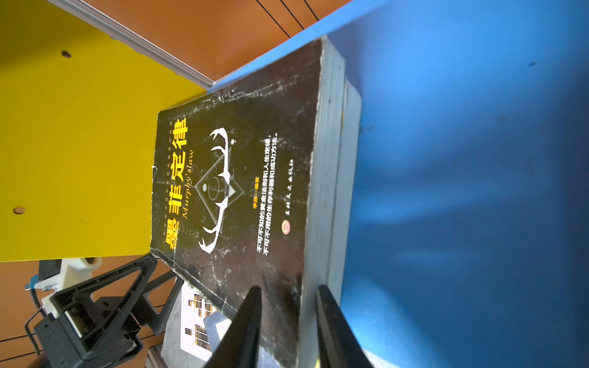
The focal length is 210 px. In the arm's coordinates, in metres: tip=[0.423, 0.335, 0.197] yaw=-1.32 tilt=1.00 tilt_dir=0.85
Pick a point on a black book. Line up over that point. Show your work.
Black book: at (254, 165)
Going straight down, the gripper lands at: (286, 295)
Error right in the picture ≈ -0.021 m
Error up in the picture ≈ 0.064 m
Picture right, in the arm's axes = (cos(yaw), sin(yaw)) = (cos(-1.32), sin(-1.32)) = (0.248, -0.969)
Picture up, in the arm's axes = (-sin(yaw), cos(yaw)) = (0.969, 0.248)
Move = error right × picture right + error up × picture up = -0.021 × (0.248, -0.969) + 0.064 × (0.969, 0.248) = (0.057, 0.036) m
Target = tip + move = (0.423, 0.335) + (0.057, 0.036) = (0.480, 0.371) m
Length of the move = √(0.057² + 0.036²) = 0.067 m
Lined up to begin with (within 0.02 m)? 0.067 ≥ 0.02, so no
